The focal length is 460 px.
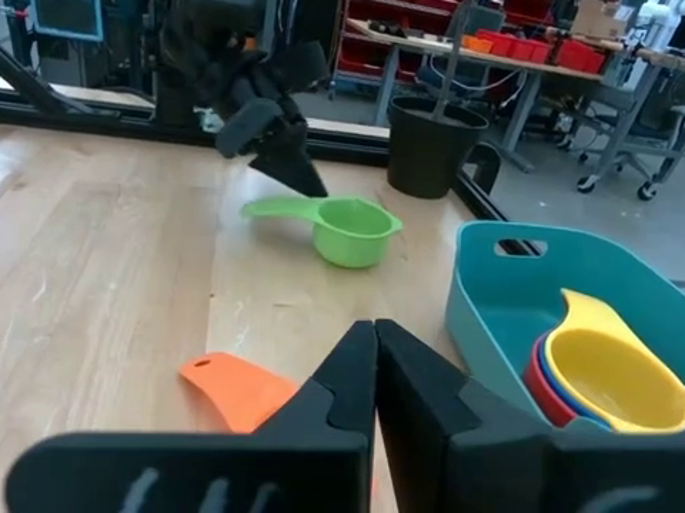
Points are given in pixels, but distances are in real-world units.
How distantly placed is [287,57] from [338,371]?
386 mm

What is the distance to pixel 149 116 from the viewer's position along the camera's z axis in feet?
1.909

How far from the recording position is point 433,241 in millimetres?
483

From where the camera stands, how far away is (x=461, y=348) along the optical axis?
1.071ft

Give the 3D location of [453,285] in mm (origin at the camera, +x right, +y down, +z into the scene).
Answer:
(79, 21, 333)

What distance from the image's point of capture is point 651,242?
2.714 m

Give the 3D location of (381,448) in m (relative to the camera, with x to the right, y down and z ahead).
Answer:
(0.021, 0.106, 0.253)

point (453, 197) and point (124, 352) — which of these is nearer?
point (124, 352)

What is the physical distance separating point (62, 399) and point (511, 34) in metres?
3.745

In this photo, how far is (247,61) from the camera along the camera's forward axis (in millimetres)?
399

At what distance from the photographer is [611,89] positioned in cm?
325.6

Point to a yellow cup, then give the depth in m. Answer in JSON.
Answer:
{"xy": [617, 376], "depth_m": 0.282}

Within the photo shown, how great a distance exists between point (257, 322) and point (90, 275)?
129mm

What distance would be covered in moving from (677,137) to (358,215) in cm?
385.2

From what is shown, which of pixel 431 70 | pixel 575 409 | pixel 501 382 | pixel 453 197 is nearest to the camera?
pixel 575 409

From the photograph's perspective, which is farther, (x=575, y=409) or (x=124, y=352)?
(x=124, y=352)

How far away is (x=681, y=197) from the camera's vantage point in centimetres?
355.0

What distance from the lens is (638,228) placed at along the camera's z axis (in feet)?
9.401
